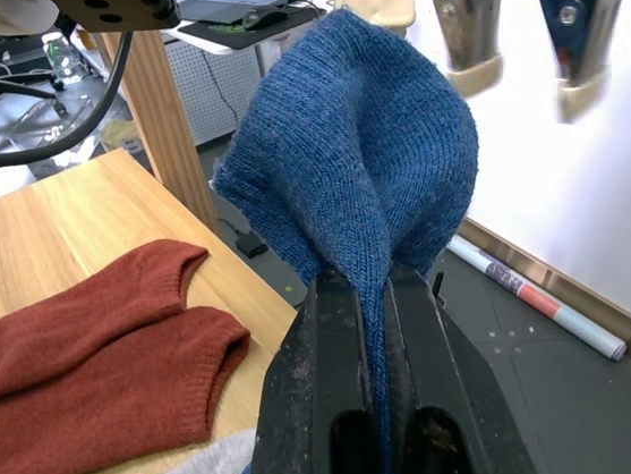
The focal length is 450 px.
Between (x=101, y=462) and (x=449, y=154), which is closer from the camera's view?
(x=449, y=154)

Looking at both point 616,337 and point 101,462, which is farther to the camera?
point 616,337

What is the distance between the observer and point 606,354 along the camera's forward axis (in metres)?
1.064

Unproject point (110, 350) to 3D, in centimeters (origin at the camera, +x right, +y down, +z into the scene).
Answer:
(-13.9, 7.7, 30.1)

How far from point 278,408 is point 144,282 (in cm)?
31.7

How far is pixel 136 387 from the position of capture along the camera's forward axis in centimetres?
28.2

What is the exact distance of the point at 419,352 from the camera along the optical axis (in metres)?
0.066

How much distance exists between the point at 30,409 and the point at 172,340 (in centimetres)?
9.0

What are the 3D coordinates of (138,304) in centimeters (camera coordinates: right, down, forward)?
(-13.1, 5.0, 32.9)

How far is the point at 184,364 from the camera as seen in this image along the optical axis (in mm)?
286

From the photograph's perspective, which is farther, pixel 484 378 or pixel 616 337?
pixel 616 337

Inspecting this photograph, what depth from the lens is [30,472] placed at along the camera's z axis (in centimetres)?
23.9

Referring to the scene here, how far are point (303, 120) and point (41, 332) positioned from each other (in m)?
0.307

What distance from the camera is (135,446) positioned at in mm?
252

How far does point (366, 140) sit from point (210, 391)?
21.9 centimetres

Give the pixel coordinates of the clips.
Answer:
[463, 24]

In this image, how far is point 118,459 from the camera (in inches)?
9.74

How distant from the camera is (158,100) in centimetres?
44.3
